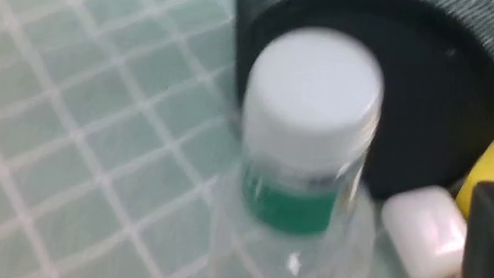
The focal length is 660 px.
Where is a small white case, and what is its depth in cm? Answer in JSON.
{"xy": [424, 223], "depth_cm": 37.3}
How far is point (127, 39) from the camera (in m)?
0.483
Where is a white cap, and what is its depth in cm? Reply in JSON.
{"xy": [314, 92], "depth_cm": 19.7}
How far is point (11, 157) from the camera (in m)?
0.414
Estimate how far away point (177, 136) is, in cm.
42.9
